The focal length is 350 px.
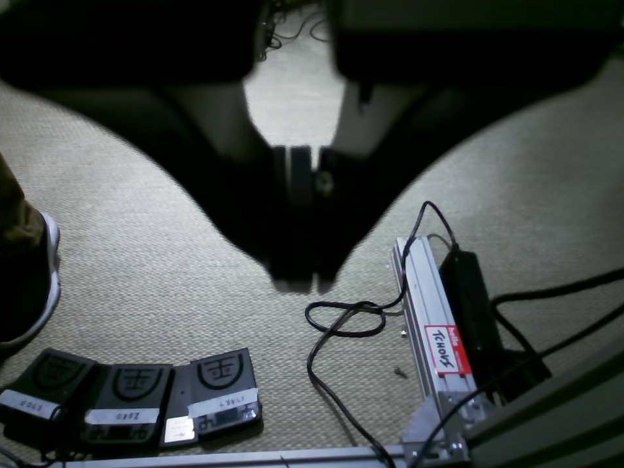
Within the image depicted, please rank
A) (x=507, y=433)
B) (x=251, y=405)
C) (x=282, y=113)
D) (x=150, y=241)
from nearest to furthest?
(x=507, y=433)
(x=251, y=405)
(x=150, y=241)
(x=282, y=113)

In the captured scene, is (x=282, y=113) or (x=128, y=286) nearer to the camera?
(x=128, y=286)

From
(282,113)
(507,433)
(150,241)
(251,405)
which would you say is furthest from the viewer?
(282,113)

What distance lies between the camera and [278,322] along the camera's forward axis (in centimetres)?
61.7

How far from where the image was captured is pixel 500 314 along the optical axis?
64.5 centimetres

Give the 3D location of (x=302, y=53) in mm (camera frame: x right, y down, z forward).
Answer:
(-36, -669, 1299)

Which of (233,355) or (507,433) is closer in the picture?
(507,433)

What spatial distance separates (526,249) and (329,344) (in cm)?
46.4

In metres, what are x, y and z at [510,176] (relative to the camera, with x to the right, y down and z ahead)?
(0.489, -0.142, 0.899)

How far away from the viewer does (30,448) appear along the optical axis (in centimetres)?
46.0

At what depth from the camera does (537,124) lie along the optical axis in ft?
3.46

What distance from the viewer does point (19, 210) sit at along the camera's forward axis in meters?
0.56

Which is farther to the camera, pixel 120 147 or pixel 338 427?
pixel 120 147

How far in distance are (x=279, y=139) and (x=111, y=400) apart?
2.328 feet

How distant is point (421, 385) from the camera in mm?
562

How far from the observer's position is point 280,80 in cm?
117.0

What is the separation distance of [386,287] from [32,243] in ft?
2.10

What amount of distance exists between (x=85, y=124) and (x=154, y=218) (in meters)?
0.46

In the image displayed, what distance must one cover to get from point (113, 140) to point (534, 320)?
3.455 feet

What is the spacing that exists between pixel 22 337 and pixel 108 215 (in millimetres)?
291

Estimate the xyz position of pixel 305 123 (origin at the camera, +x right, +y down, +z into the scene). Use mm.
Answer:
(-20, -321, 1010)

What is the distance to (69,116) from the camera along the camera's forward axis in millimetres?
994

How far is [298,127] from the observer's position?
0.99 m
